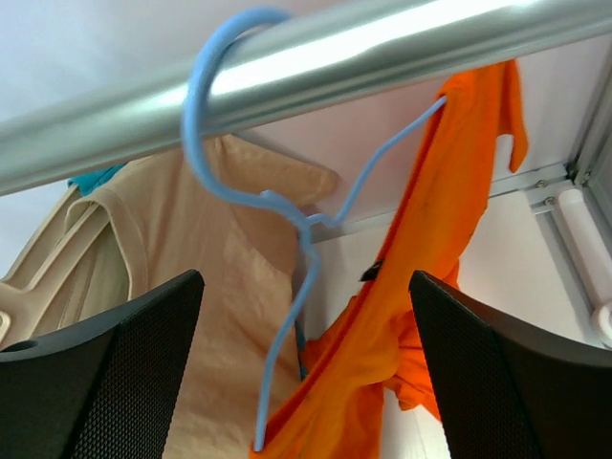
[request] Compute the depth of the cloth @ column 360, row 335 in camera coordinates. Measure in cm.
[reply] 24.0 centimeters
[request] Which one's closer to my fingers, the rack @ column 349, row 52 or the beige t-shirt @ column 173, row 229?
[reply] The rack
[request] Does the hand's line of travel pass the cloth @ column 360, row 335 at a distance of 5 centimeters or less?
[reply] No
